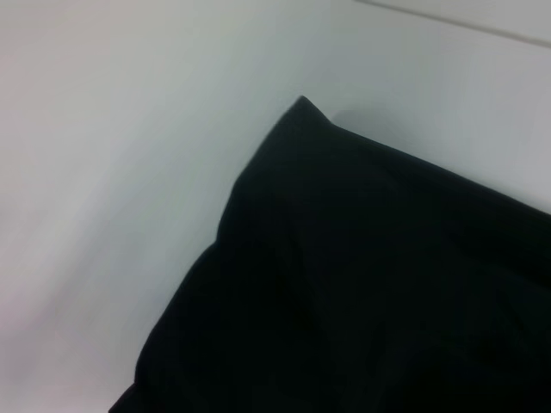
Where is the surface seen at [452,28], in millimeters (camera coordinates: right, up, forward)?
(120, 125, 367)

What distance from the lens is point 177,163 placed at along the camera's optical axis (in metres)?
0.399

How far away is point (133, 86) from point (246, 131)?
12.2 centimetres

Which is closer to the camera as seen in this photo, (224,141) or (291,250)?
(291,250)

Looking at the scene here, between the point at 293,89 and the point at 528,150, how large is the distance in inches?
6.56

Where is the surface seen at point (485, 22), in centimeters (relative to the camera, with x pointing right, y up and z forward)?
(14.0, 12.7, 36.0)

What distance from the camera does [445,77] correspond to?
0.355 m

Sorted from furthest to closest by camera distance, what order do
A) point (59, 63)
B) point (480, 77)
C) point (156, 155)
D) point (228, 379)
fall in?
point (59, 63), point (156, 155), point (480, 77), point (228, 379)

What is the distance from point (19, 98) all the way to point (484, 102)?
15.73 inches

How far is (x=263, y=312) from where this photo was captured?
308 millimetres

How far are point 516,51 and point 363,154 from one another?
12.6cm

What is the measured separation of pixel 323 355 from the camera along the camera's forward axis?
288 mm

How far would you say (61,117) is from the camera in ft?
1.498

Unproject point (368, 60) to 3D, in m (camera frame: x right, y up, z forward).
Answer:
(0.064, 0.106, 0.379)

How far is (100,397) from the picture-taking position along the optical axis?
0.345 metres

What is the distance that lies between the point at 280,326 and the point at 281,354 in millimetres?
16

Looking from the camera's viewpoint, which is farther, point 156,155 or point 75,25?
point 75,25

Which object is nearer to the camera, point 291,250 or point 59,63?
point 291,250

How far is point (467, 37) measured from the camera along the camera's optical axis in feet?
1.184

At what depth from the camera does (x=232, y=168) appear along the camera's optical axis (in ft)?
1.252

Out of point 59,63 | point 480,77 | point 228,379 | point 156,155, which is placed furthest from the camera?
point 59,63

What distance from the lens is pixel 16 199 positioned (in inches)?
17.19

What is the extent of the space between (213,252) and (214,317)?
0.143ft
